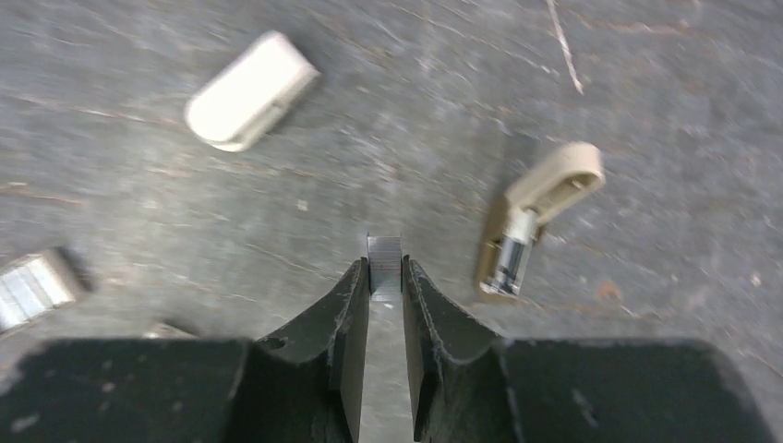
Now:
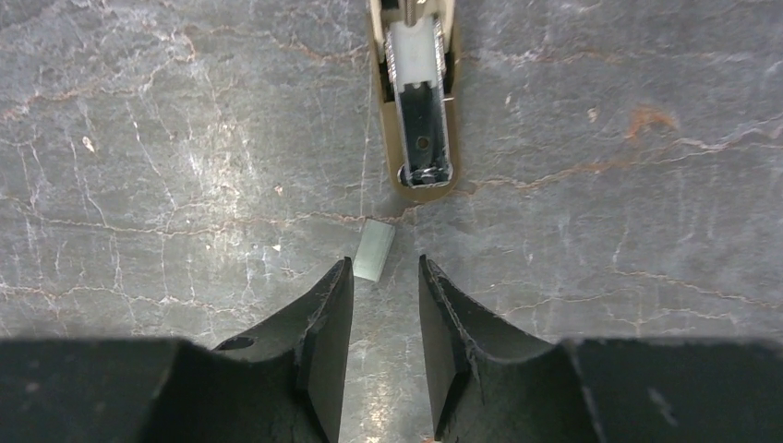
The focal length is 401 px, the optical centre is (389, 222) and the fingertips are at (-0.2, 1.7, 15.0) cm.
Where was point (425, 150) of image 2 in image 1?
[501, 274]
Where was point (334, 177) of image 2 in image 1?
[440, 272]
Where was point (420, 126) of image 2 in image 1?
[508, 261]
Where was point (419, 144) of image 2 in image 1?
[500, 269]
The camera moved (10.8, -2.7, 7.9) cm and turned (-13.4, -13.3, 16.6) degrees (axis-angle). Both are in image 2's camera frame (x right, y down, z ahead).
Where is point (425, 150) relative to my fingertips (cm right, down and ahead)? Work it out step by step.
In image 1: (501, 274)
Lens distortion: small
Without the rotation = (501, 274) rotated by (13.4, 13.3, -16.6) degrees = (608, 129)
Disparity in x = 608 − 425 = 183 px
Pixels from centre = 608 − 389 = 219 px
Depth = (focal length × move right − pixels from centre × move ahead) ÷ disparity = (401 × 10.8 − 219 × 7.9) ÷ 183 = (4330.8 − 1730.1) ÷ 183 = 2600.7 ÷ 183 = 14.2 cm
Right of the camera = (x − centre x) × depth ÷ focal length = (425 − 389) × 14.2 ÷ 401 = 1.3 cm
Down from the camera = (y − centre y) × depth ÷ focal length = (150 − 222) × 14.2 ÷ 401 = -2.5 cm
From the fingertips = (right, down, depth) − fingertips = (1.3, -2.5, 14.2) − (-0.2, 1.7, 15.0) = (1.5, -4.2, -0.8) cm
Would the fingertips close on that exact spot? no
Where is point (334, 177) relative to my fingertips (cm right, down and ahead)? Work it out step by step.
In image 1: (440, 272)
Lens distortion: small
Without the rotation = (440, 272) rotated by (13.4, 13.3, -16.6) degrees = (538, 147)
Disparity in x = 538 − 334 = 204 px
Pixels from centre = 538 − 389 = 149 px
Depth = (focal length × move right − pixels from centre × move ahead) ÷ disparity = (401 × 10.8 − 149 × 7.9) ÷ 204 = (4330.8 − 1177.1) ÷ 204 = 3153.7 ÷ 204 = 15.5 cm
Right of the camera = (x − centre x) × depth ÷ focal length = (334 − 389) × 15.5 ÷ 401 = -2.1 cm
Down from the camera = (y − centre y) × depth ÷ focal length = (177 − 222) × 15.5 ÷ 401 = -1.7 cm
From the fingertips = (right, down, depth) − fingertips = (-2.1, -1.7, 15.5) − (-0.2, 1.7, 15.0) = (-1.9, -3.4, 0.5) cm
Would the fingertips close on that exact spot? no
